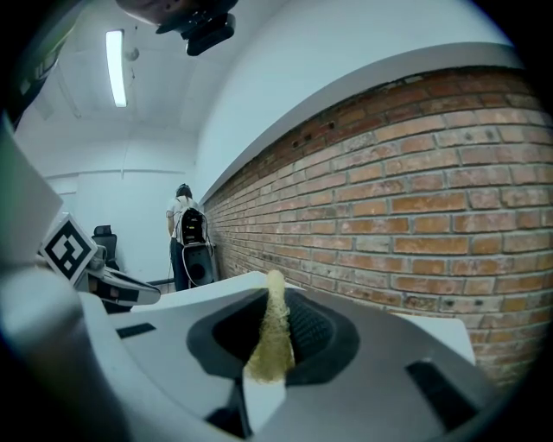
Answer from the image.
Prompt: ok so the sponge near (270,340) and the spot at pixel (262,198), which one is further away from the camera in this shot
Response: the spot at pixel (262,198)

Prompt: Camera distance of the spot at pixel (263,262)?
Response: 81 centimeters

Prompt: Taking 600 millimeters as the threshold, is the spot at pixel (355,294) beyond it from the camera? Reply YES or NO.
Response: NO

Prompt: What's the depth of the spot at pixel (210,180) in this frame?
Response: 126 centimeters

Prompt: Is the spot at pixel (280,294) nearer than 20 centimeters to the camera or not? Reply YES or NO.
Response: YES

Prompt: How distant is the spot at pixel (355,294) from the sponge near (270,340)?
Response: 45 centimeters

